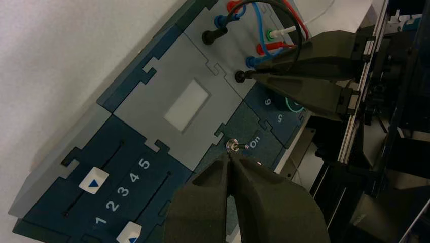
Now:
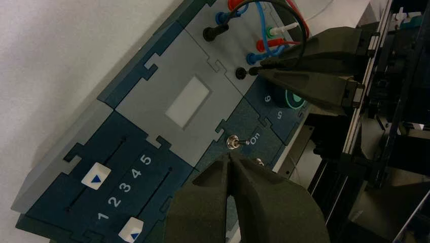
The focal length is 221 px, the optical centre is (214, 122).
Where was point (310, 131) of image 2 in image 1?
[311, 133]
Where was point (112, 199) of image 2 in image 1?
[110, 203]
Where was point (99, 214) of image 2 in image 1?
[97, 219]
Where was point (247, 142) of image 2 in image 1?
[247, 146]
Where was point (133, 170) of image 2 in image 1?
[131, 174]
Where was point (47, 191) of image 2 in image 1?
[45, 195]
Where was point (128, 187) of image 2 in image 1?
[126, 191]
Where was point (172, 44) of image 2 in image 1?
[170, 48]
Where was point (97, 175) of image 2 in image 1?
[94, 180]
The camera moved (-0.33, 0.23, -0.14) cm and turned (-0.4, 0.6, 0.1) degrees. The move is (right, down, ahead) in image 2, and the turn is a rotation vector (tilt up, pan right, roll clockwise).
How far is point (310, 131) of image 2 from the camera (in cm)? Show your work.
Same point in image 1: (311, 133)
Lens distortion: small
Without the rotation = (311, 133) rotated by (0.4, -0.6, -0.1) degrees = (308, 131)
Shift in x = 308 - 310 = -2 px, too small to triangulate
Depth by eye ≈ 61.5 cm
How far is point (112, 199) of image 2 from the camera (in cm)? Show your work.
Same point in image 1: (110, 203)
Lens distortion: small
Without the rotation = (110, 203) rotated by (0.4, -0.6, -0.1) degrees = (108, 202)
Shift in x = 108 - 112 = -4 px, too small to triangulate
Depth by eye ≈ 19.0 cm
